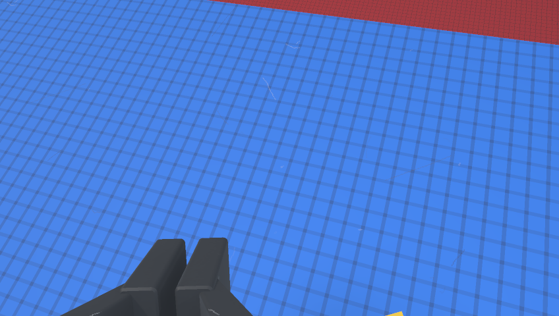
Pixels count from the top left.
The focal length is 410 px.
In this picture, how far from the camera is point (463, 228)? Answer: 18.1 centimeters
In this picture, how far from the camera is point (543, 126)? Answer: 19.9 centimeters
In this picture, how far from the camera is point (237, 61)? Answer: 24.3 centimeters
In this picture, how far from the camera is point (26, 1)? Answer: 29.4 centimeters
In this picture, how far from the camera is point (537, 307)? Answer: 16.2 centimeters
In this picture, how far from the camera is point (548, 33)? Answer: 115.0 centimeters
